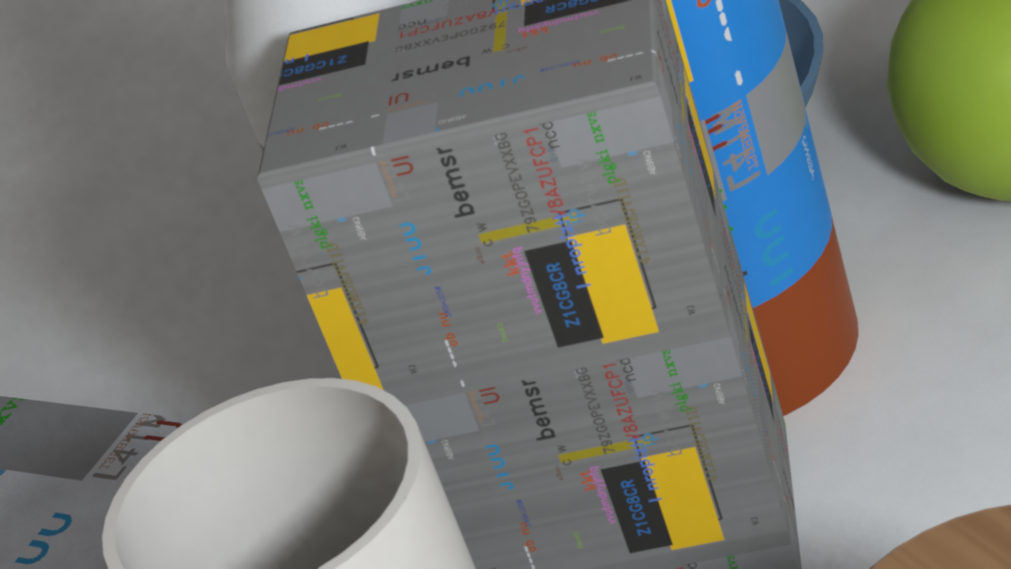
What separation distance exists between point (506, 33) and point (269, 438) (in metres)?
0.111

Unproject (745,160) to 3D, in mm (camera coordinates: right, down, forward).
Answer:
(63, -33, 585)

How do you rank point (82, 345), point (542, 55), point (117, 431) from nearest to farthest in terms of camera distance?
1. point (542, 55)
2. point (117, 431)
3. point (82, 345)

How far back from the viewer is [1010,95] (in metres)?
0.633

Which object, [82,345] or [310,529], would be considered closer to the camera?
[310,529]

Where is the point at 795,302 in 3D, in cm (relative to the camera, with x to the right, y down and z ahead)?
(8.1, 0.5, 61.5)

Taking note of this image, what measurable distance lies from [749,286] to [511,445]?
0.312 feet

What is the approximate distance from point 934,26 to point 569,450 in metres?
0.188

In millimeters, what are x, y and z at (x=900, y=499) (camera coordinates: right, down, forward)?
(105, 57, 590)

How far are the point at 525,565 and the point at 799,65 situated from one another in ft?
0.775

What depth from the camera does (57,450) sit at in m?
0.703

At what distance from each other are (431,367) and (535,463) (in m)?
0.039

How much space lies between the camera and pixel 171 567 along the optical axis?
1.691ft

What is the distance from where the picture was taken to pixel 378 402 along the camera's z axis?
501 mm

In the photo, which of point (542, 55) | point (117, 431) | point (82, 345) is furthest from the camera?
point (82, 345)

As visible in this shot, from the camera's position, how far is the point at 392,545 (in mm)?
467

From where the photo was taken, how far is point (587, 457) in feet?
1.802

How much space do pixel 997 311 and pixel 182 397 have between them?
0.264 metres

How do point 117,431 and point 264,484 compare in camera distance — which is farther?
point 117,431

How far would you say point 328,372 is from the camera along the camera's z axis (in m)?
0.713

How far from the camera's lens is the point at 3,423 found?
0.725m

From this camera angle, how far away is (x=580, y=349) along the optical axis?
0.530m
